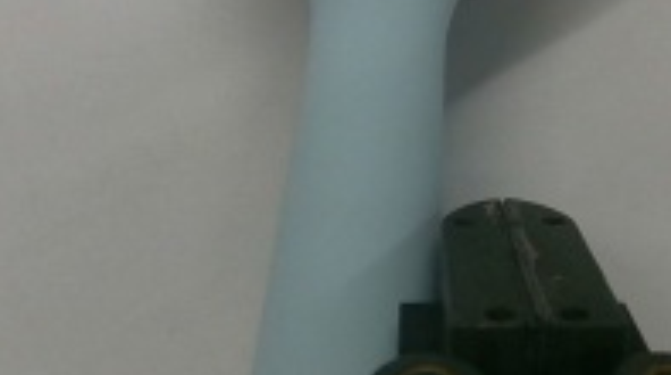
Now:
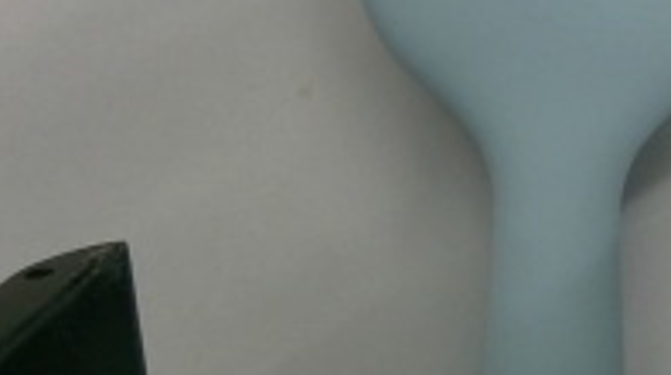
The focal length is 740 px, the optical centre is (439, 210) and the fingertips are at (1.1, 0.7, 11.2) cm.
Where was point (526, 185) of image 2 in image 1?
[344, 10]
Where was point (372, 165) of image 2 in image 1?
[228, 39]
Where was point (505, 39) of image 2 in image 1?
out of view
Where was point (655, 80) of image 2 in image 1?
out of view
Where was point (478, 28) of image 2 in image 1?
out of view
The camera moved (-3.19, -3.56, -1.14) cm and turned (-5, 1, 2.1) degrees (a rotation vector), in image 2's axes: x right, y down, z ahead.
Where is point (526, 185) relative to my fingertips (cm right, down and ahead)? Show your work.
In image 1: (344, 10)
Lens distortion: small
Without the rotation = (344, 10) rotated by (5, -1, -2.1) degrees = (319, -58)
Disparity in y = -58 - 185 = -243 px
Pixels from centre = -58 - 210 = -268 px
Depth = (focal length · move down - pixels from centre · move ahead) / disparity = (740 · (-3.56) - (-268) · (-1.14)) / (-243) = (-2634.4 - 305.52) / (-243) = -2939.92 / (-243) = 12.1 cm
Right of the camera = (x - centre x) · depth / focal length = (526 - 439) · 12.1 / 740 = 1.4 cm
Down from the camera = (y - centre y) · depth / focal length = (185 - 210) · 12.1 / 740 = -0.4 cm
Offset = (right, down, depth) - fingertips = (1.4, -0.4, 12.1) - (1.1, 0.7, 11.2) = (0.3, -1.1, 0.9) cm
Between the fingers? maybe
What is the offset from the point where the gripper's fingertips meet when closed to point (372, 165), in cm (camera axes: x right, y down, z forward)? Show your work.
In image 1: (228, 39)
Lens distortion: small
Without the rotation = (228, 39) rotated by (5, -1, -2.1) degrees = (201, -23)
Disparity in y = -23 - 165 = -188 px
Pixels from centre = -23 - 210 = -233 px
Depth = (focal length · move down - pixels from centre · move ahead) / disparity = (740 · (-3.56) - (-233) · (-1.14)) / (-188) = (-2634.4 - 265.62) / (-188) = -2900.02 / (-188) = 15.4 cm
Right of the camera = (x - centre x) · depth / focal length = (372 - 439) · 15.4 / 740 = -1.4 cm
Down from the camera = (y - centre y) · depth / focal length = (165 - 210) · 15.4 / 740 = -0.9 cm
Offset = (right, down, depth) - fingertips = (-1.4, -0.9, 15.4) - (1.1, 0.7, 11.2) = (-2.5, -1.6, 4.2) cm
Between the fingers? no
